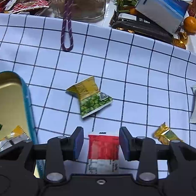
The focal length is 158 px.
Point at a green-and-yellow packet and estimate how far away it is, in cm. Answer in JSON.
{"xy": [89, 97], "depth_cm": 21.9}
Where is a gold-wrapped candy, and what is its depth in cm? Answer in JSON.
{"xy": [166, 135], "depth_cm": 21.6}
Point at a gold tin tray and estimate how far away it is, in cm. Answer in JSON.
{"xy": [24, 87], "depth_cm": 21.7}
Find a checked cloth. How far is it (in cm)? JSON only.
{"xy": [142, 74], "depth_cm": 27.6}
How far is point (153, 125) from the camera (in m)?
0.238
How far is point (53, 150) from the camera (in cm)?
8.2
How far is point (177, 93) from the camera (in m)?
0.267
